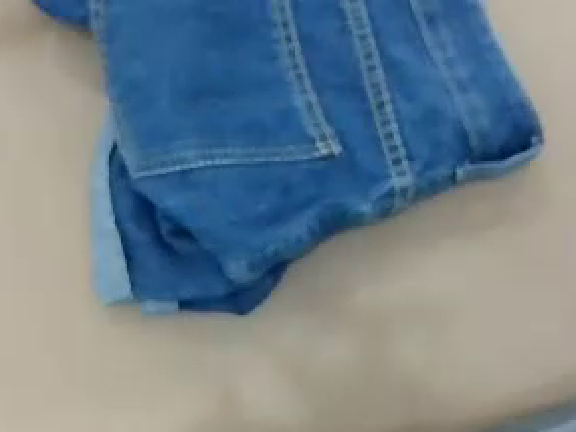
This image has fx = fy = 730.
Q: How far back from the lens is the spot at pixel (508, 69)? Use cm. Tell me briefly.
A: Around 40.0 centimetres.
Q: Estimate the camera's range to the spot at pixel (441, 410). Use cm. Tell me briefly.
A: Maybe 39.0 centimetres.
Q: Give me the direct distance from the spot at pixel (496, 27) to the spot at pixel (441, 410). Use cm. Tell me briefly.
A: Around 23.3 centimetres.
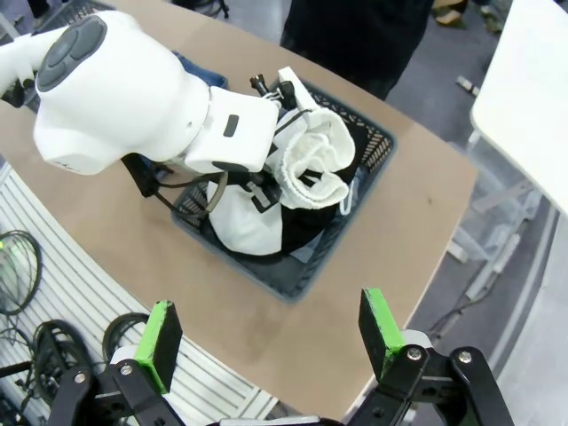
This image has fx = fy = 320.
Q: How far back from the lens is the spot at pixel (88, 36)? Use cm. Tell me briefly.
A: Around 16.8 centimetres.
Q: Estimate the camera's range to the spot at pixel (125, 273). Use cm. Tell me briefly.
A: Maybe 54.0 centimetres.
Q: Give me the direct distance from the spot at pixel (476, 34) to the spot at pixel (102, 354). Use cm. Tell me briefly.
A: Around 283.5 centimetres.
